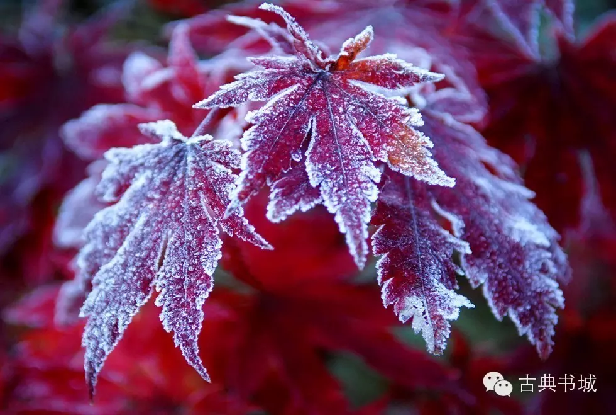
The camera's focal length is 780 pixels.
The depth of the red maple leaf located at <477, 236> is 134 mm.
